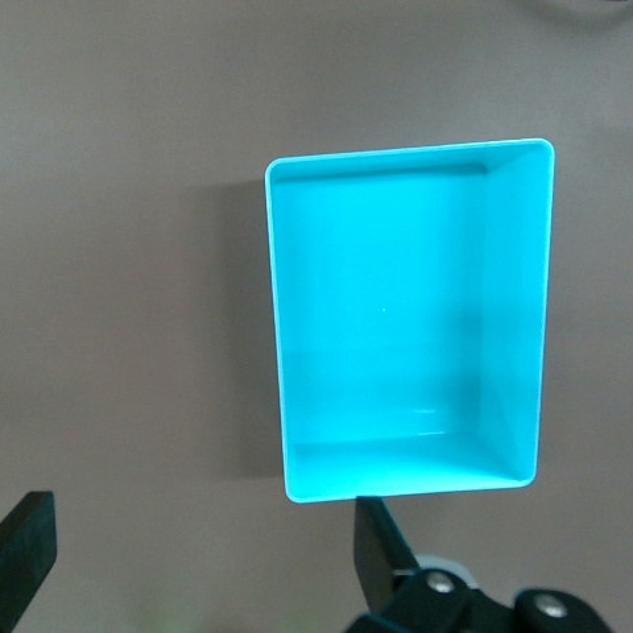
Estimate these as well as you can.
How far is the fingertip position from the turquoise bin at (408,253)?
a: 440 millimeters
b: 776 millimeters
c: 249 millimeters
a: 440 millimeters
